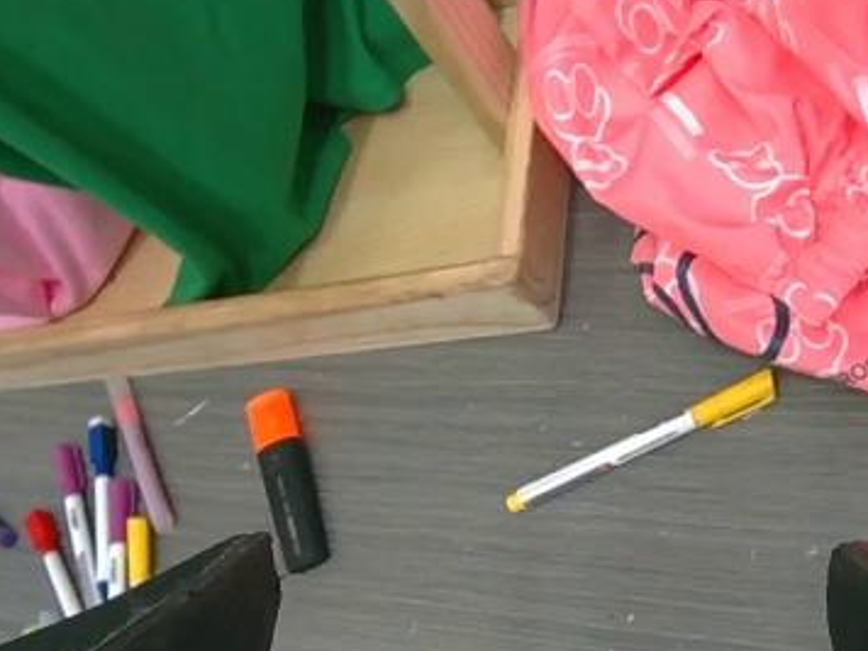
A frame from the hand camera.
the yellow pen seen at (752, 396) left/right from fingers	right by 9 centimetres
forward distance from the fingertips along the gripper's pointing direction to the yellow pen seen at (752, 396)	22 centimetres
